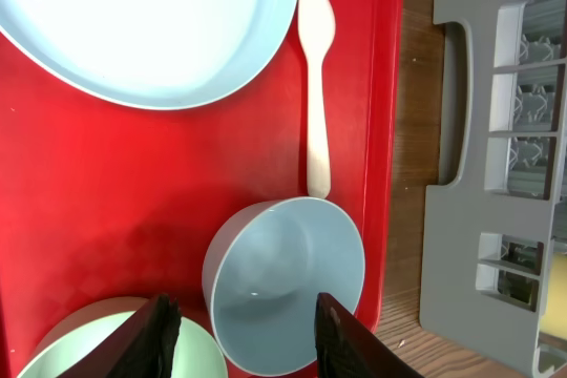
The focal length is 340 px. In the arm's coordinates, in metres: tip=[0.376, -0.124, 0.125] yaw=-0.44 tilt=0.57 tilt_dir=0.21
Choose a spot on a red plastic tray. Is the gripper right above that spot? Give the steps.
Red plastic tray: pixel (92, 188)
Where the gripper would land: (148, 219)
Gap right in the picture ≈ -0.031 m
Gap up in the picture ≈ 0.022 m
Picture right, in the arm's axes = (cos(yaw), sin(yaw)) = (cos(-0.44), sin(-0.44)) = (0.905, -0.426)
Picture up, in the arm's axes = (-sin(yaw), cos(yaw)) = (0.426, 0.905)
Move = gap right × picture right + gap up × picture up = -0.031 × (0.905, -0.426) + 0.022 × (0.426, 0.905) = (-0.019, 0.033) m
Goal = tip + move = (0.376, -0.124) + (-0.019, 0.033) = (0.357, -0.091) m
Length of the move = √((-0.019)² + 0.033²) = 0.038 m
Lined up (within 0.02 m)? 0.038 ≥ 0.02, so no
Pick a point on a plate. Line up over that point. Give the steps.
Plate: pixel (160, 54)
Where the gripper would land: (148, 219)
Gap right in the picture ≈ 0.009 m
Gap up in the picture ≈ 0.100 m
Picture right, in the arm's axes = (cos(yaw), sin(yaw)) = (cos(-0.44), sin(-0.44)) = (0.905, -0.426)
Picture up, in the arm's axes = (-sin(yaw), cos(yaw)) = (0.426, 0.905)
Move = gap right × picture right + gap up × picture up = 0.009 × (0.905, -0.426) + 0.100 × (0.426, 0.905) = (0.051, 0.087) m
Goal = tip + move = (0.376, -0.124) + (0.051, 0.087) = (0.427, -0.037) m
Length of the move = √(0.051² + 0.087²) = 0.101 m
Lined up before moving (within 0.02 m)? 0.101 ≥ 0.02, so no
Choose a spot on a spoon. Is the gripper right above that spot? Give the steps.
Spoon: pixel (316, 25)
Where the gripper would land: (148, 219)
Gap right in the picture ≈ 0.121 m
Gap up in the picture ≈ 0.133 m
Picture right, in the arm's axes = (cos(yaw), sin(yaw)) = (cos(-0.44), sin(-0.44)) = (0.905, -0.426)
Picture up, in the arm's axes = (-sin(yaw), cos(yaw)) = (0.426, 0.905)
Move = gap right × picture right + gap up × picture up = 0.121 × (0.905, -0.426) + 0.133 × (0.426, 0.905) = (0.166, 0.069) m
Goal = tip + move = (0.376, -0.124) + (0.166, 0.069) = (0.542, -0.055) m
Length of the move = √(0.166² + 0.069²) = 0.180 m
Lined up (within 0.02 m)? 0.180 ≥ 0.02, so no
